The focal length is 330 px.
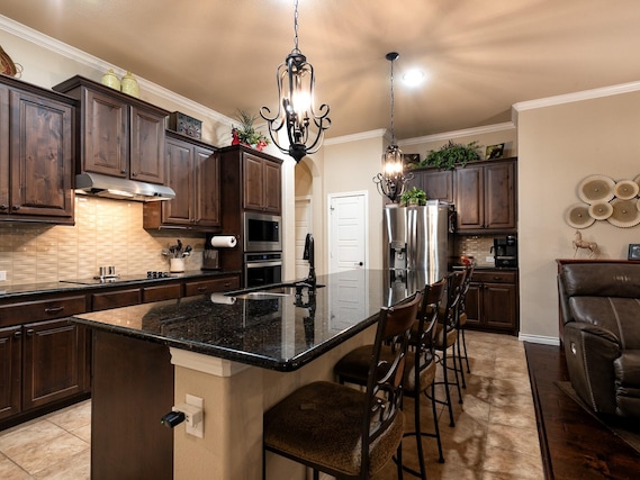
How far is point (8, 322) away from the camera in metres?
2.22

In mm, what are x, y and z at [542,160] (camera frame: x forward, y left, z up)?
(4229, -2849, 1021)

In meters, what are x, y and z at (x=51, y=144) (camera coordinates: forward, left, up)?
(2.66, 2.13, 0.76)

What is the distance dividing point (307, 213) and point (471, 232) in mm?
2838

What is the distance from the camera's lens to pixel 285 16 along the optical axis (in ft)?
8.68

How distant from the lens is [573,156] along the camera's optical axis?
407 centimetres

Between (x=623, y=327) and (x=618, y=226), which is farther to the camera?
(x=618, y=226)

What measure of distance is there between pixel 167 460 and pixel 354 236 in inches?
183

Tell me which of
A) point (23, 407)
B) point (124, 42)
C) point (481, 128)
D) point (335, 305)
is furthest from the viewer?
point (481, 128)

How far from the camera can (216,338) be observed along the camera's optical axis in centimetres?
105

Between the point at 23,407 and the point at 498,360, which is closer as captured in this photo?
the point at 23,407

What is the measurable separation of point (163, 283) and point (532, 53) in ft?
13.7

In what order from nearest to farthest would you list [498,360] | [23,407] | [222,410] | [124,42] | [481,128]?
1. [222,410]
2. [23,407]
3. [124,42]
4. [498,360]
5. [481,128]

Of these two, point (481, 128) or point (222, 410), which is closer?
point (222, 410)

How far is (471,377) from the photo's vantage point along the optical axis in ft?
10.2

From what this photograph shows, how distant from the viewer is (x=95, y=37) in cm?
287

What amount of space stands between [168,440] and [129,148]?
9.12 ft

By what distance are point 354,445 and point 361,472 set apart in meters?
0.07

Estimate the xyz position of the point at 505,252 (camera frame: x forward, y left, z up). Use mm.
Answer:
(4832, -2710, -181)

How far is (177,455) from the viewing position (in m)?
1.15

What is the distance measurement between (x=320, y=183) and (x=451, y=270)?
2.62 metres

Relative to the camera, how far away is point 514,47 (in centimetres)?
310

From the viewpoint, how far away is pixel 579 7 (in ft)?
8.41
